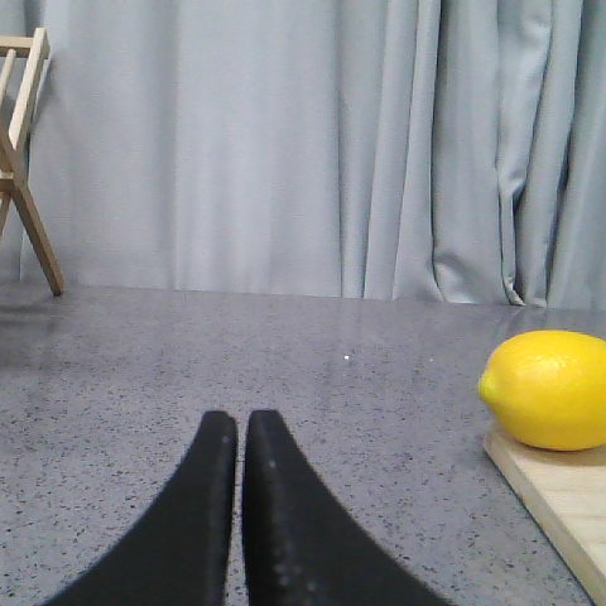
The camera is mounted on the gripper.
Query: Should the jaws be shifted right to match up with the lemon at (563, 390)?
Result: Yes
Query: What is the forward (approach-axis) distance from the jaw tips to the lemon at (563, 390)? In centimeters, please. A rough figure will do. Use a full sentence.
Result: The approach-axis offset between the TCP and the lemon at (563, 390) is 18 cm.
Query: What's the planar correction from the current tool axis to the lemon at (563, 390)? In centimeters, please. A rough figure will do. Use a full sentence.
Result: To line the gripper up with the lemon at (563, 390) in its own frame, it should move 16 cm to the right and 9 cm down.
